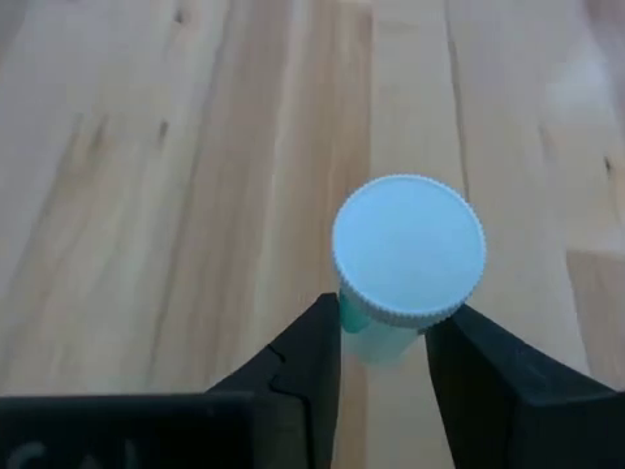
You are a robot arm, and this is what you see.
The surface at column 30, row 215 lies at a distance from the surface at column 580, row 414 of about 7.7 in.
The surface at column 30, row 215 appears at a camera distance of 6.9 in.
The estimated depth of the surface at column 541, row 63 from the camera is 9.2 in.
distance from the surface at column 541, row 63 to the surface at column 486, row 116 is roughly 2.3 in
